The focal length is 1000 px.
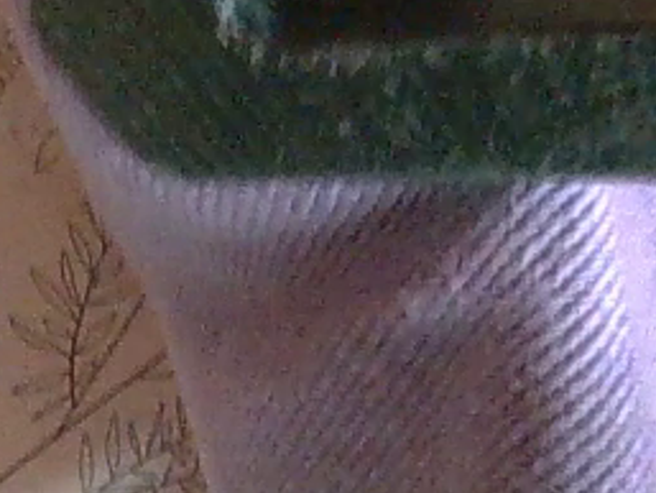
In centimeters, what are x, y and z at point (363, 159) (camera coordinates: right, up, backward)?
(0.2, 0.5, -5.9)

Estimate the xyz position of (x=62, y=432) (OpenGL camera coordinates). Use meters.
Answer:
(-0.041, -0.029, -0.155)

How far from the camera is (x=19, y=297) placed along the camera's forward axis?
15.5 centimetres

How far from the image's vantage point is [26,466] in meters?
0.152

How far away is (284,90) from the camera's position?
0.191 ft

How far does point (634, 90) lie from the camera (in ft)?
0.157

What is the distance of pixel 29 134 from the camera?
0.520ft

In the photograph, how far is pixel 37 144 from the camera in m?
0.159

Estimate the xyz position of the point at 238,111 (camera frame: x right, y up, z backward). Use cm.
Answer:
(-0.5, 0.8, -6.1)

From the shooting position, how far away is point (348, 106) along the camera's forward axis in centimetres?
5.7

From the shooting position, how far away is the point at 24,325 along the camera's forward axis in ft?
0.506

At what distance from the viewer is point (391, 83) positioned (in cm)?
5.4
